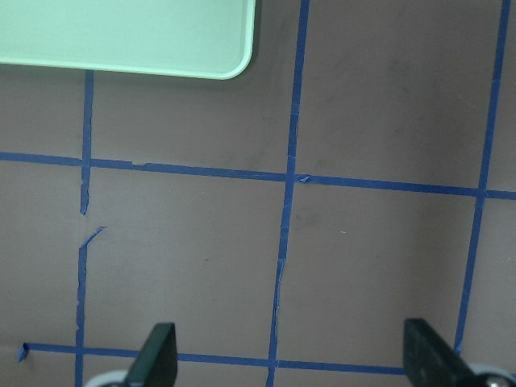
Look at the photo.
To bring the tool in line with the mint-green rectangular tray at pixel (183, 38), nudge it left.
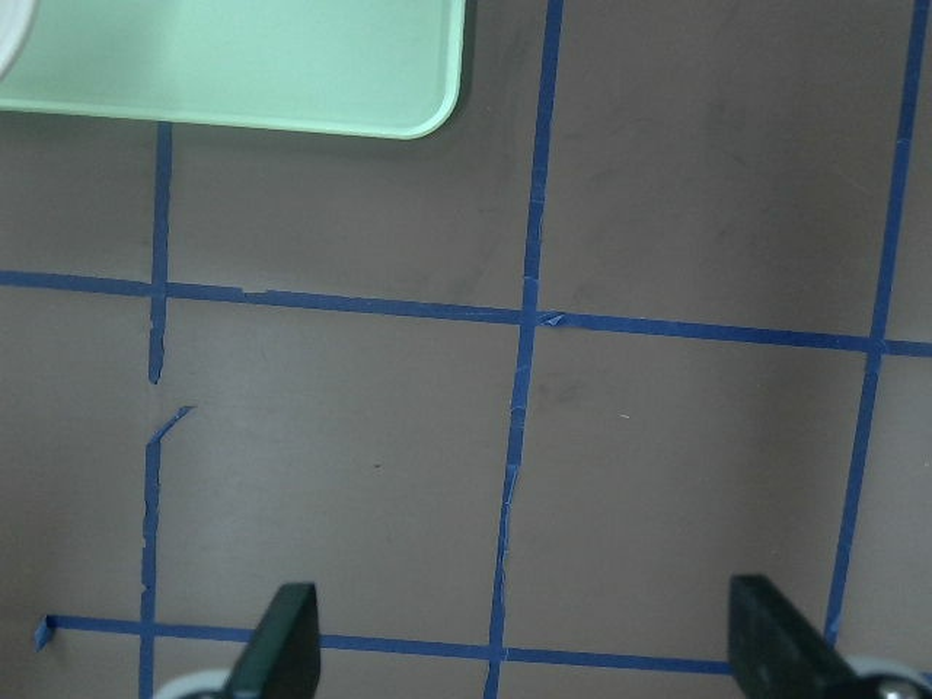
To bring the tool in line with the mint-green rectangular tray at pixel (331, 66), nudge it left.
